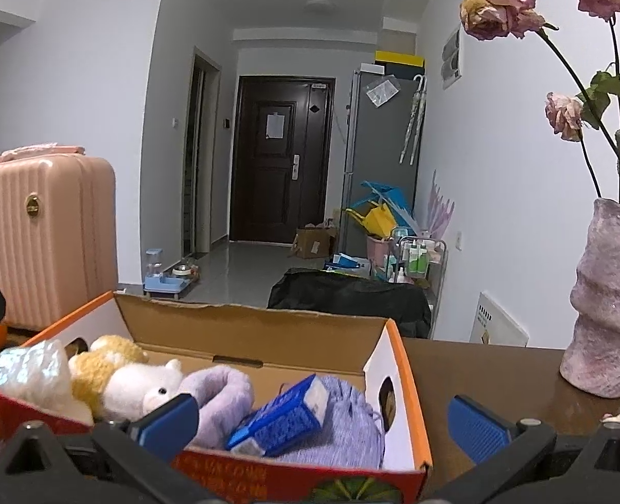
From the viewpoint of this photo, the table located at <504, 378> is 404 mm away.
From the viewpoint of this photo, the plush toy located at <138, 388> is 268 mm away.
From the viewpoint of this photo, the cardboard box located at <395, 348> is 322 mm away.
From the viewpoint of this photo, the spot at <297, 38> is 4024 mm away.
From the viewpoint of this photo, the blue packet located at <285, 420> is 227 mm away.
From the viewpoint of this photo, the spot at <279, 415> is 231 mm away.
